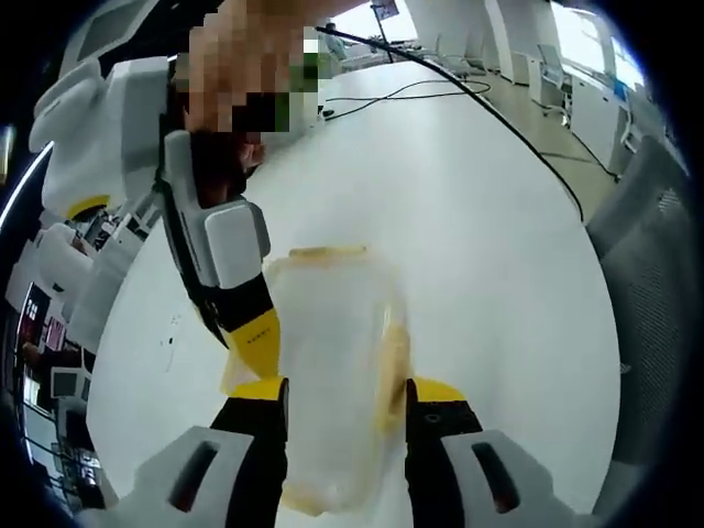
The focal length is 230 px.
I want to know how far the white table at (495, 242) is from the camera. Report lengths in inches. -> Roughly 8.2 inches.
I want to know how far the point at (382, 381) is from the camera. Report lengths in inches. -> Close to 6.8 inches.
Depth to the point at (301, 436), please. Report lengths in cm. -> 16.6 centimetres, roughly.
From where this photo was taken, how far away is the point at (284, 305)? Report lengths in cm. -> I'd estimate 25.1 centimetres.
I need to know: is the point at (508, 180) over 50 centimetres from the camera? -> no
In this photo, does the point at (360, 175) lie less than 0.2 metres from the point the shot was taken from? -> no
